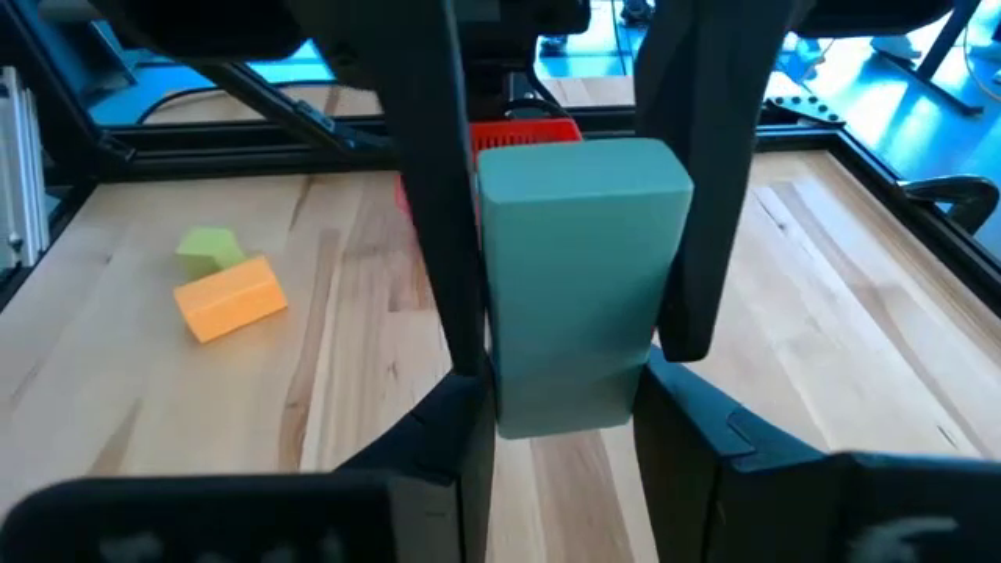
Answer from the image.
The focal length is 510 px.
To get the teal block at <585, 202> over to the orange block at <235, 296>, would it have to move closer to the camera or farther from the camera? -> farther
Which side of the image should the orange block at <235, 296> move toward to become horizontally centred? -> right
Say whether the teal block at <585, 202> appears up or down from the orange block at <235, 296> in the image. -> up
